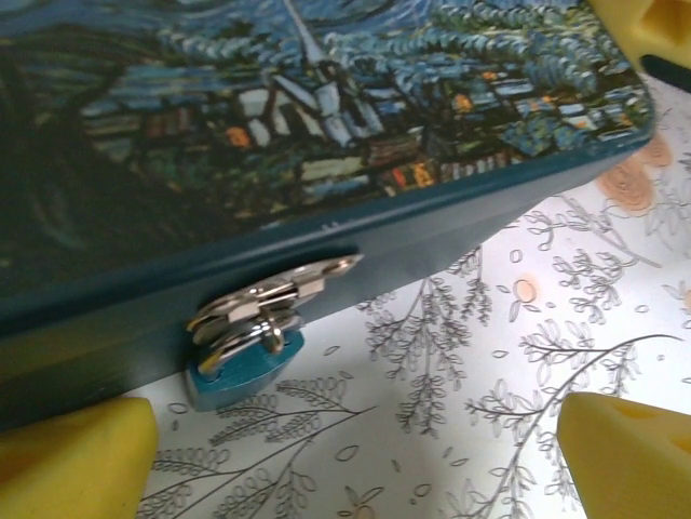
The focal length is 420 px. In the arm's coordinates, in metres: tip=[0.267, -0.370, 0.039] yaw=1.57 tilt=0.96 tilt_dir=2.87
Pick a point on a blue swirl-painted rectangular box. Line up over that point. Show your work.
Blue swirl-painted rectangular box: at (347, 97)
Spot straight below the gripper: (328, 423)
Error right in the image ≈ -0.021 m (measured parallel to the ground, though from here the point appears right of the landing spot)
Error up in the image ≈ 0.036 m
Image right, in the arm's axes = (cos(yaw), sin(yaw)) = (cos(1.57), sin(1.57)) = (0.001, 1.000)
Image up, in the arm's axes = (-sin(yaw), cos(yaw)) = (-1.000, 0.001)
Move = error right · image right + error up · image up = -0.021 · (0.001, 1.000) + 0.036 · (-1.000, 0.001) = (-0.036, -0.021) m
Goal = tip + move = (0.267, -0.370) + (-0.036, -0.021) = (0.231, -0.391) m
Length of the move = √((-0.036)² + (-0.021)²) = 0.042 m
Lined up before the move (within 0.02 m)? 0.042 ≥ 0.02, so no
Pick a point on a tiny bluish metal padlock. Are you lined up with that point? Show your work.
Tiny bluish metal padlock: at (245, 334)
Spot straight below the gripper: (328, 423)
Error right in the image ≈ -0.028 m
Error up in the image ≈ 0.011 m
Image right, in the arm's axes = (cos(yaw), sin(yaw)) = (cos(1.57), sin(1.57)) = (0.001, 1.000)
Image up, in the arm's axes = (-sin(yaw), cos(yaw)) = (-1.000, 0.001)
Move = error right · image right + error up · image up = -0.028 · (0.001, 1.000) + 0.011 · (-1.000, 0.001) = (-0.011, -0.028) m
Goal = tip + move = (0.267, -0.370) + (-0.011, -0.028) = (0.256, -0.398) m
Length of the move = √((-0.011)² + (-0.028)²) = 0.030 m
Lined up (within 0.02 m)? 0.030 ≥ 0.02, so no
